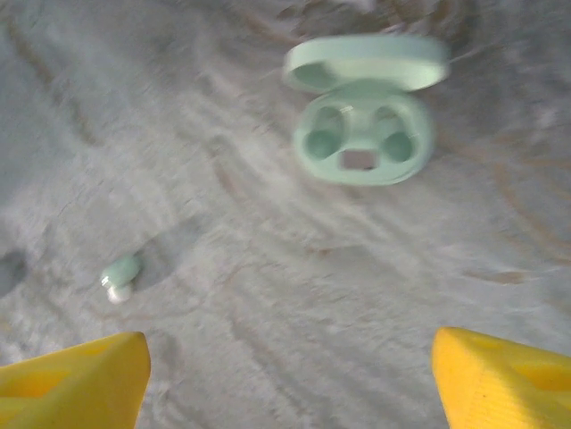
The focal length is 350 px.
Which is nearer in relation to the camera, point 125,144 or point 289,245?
point 289,245

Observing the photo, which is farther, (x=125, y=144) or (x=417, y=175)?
(x=125, y=144)

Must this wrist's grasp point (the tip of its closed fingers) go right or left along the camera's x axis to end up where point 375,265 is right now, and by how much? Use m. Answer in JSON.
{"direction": "right", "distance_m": 0.042}

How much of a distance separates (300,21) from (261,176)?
0.263ft

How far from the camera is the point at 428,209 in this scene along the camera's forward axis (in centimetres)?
16.2

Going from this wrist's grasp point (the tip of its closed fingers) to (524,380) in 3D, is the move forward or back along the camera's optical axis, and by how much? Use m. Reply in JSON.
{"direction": "back", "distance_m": 0.029}

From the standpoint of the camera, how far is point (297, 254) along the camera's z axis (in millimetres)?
178

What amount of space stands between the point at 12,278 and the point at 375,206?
0.765 feet

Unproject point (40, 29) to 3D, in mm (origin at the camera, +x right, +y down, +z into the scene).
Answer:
(-152, -114, 213)

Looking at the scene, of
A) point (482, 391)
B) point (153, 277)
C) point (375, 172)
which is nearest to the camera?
point (482, 391)

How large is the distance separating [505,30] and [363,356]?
6.40 inches

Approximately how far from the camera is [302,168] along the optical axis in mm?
176

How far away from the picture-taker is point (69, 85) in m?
0.209

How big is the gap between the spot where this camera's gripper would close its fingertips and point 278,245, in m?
0.089

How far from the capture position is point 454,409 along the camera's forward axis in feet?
0.273

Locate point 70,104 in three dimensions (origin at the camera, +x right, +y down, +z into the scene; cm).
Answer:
(-13.2, -6.7, 21.0)

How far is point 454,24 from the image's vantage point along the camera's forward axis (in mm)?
157

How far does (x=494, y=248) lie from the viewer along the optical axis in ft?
0.510

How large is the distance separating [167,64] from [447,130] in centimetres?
15.1

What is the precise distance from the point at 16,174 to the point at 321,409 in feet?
0.764

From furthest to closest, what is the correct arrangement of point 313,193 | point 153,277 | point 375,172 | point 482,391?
point 153,277
point 313,193
point 375,172
point 482,391

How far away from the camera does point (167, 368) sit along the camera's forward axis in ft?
0.649

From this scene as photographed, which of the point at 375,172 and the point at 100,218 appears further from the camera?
the point at 100,218

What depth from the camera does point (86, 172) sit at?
20.8 centimetres

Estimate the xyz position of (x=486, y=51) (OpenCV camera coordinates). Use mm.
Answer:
(89, -73, 154)

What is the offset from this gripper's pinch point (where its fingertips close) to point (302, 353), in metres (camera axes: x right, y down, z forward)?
(0.007, 0.036, 0.085)

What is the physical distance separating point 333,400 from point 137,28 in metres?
0.229
